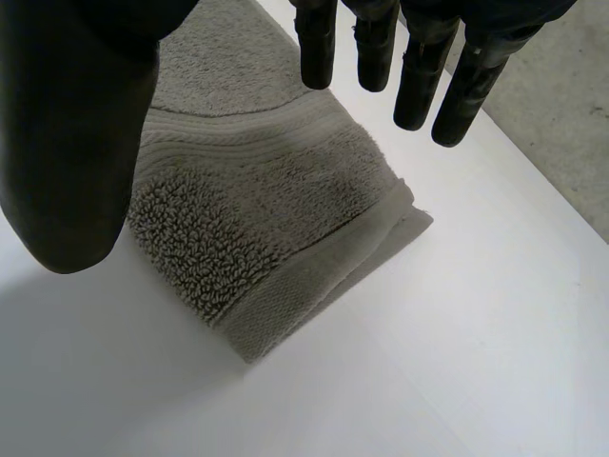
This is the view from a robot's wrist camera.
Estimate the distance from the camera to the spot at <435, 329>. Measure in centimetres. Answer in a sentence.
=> The spot at <435, 329> sits 22.8 cm from the camera.
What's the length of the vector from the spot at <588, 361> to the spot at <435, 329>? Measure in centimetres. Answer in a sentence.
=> The 3D distance between the spot at <588, 361> and the spot at <435, 329> comes to 18.0 cm.
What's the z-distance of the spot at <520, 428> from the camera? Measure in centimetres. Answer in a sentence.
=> In this image, the depth of the spot at <520, 428> is roughly 21.9 cm.
